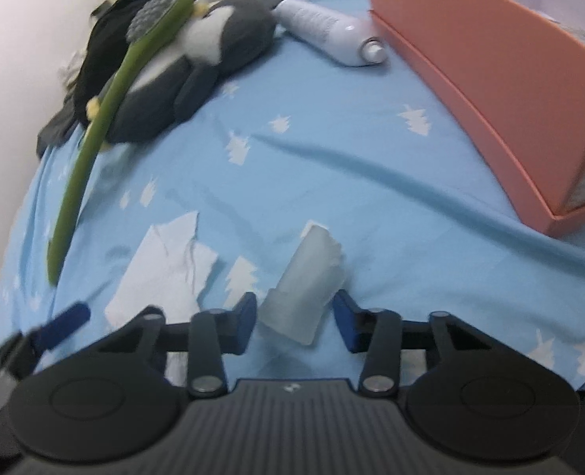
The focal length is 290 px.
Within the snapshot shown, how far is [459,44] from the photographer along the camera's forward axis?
13.8 cm

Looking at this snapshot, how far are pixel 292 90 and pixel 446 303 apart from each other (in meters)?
0.269

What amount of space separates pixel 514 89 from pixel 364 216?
0.125 metres

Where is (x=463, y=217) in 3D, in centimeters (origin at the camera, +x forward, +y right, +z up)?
(15.7, 10.4, 1.2)

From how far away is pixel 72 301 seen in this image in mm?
251

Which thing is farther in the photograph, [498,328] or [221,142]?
[221,142]

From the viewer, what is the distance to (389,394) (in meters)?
0.054

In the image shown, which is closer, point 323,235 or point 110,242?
point 323,235

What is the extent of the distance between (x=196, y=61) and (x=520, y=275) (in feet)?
1.350

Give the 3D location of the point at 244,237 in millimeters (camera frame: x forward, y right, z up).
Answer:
(218, -36, 0)

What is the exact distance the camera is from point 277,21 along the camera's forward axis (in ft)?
1.177

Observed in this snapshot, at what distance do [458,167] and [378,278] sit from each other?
10.3 cm

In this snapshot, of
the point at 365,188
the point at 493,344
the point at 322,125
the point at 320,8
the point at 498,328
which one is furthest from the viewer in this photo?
the point at 320,8

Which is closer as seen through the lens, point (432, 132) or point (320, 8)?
point (432, 132)

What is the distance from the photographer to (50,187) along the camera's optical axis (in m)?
0.507

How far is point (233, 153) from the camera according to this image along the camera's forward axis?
0.276 meters

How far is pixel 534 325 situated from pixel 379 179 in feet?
0.464

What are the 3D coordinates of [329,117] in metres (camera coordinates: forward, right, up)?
(0.253, 0.034, 0.110)

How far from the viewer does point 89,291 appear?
258 millimetres

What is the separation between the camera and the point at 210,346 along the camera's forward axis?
0.238ft

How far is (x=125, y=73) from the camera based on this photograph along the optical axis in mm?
294

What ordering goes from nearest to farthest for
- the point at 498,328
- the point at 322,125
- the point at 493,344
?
the point at 493,344, the point at 498,328, the point at 322,125

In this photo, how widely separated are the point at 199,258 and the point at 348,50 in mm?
251
